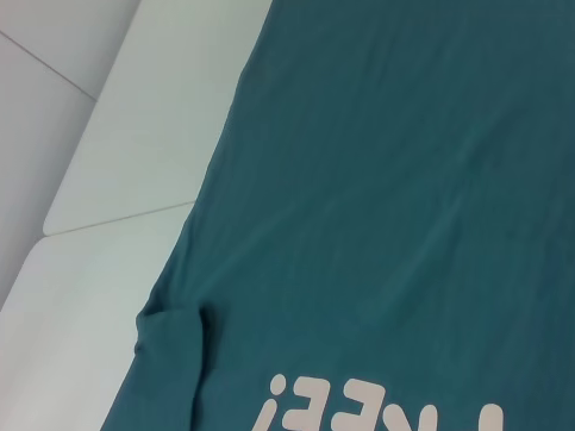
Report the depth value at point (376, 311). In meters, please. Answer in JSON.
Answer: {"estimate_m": 0.434}
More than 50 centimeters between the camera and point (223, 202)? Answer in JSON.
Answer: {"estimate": true}
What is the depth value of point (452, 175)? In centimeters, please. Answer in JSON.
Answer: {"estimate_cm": 44.8}
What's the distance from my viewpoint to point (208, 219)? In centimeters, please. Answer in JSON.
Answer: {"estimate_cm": 62.1}
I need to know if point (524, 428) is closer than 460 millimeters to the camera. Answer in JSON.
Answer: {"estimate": true}
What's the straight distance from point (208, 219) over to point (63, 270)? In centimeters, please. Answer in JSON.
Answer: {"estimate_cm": 24.7}
